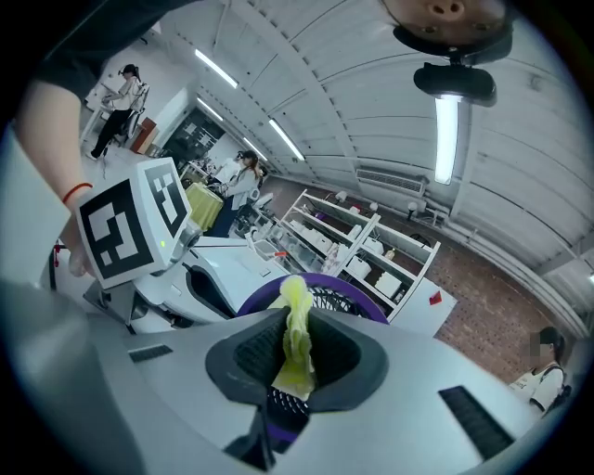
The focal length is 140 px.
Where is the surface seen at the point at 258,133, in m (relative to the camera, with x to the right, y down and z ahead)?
(-1.425, -3.639, 4.021)

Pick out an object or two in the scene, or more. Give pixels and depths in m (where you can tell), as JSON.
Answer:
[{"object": "cloth", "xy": [295, 349], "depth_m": 0.082}, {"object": "ring", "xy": [357, 300]}]

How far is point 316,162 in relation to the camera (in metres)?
3.70

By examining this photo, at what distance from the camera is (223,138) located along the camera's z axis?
4.35 meters

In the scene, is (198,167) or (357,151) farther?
(198,167)

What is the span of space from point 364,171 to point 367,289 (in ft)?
7.15

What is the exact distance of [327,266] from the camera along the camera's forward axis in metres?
2.05

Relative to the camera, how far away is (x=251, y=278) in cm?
41.1

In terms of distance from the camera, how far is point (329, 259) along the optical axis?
2097 mm

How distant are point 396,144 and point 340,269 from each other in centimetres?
209.8

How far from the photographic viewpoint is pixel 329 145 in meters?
2.69

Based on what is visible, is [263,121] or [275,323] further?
[263,121]

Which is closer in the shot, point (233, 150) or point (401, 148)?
point (401, 148)

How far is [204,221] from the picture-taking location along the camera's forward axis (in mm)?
1714

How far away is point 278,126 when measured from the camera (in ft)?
8.29

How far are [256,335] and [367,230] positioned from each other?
7.407 ft

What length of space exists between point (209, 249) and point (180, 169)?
397.9cm

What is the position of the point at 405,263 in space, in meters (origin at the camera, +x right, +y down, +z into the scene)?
(1.783, 0.424, 2.030)
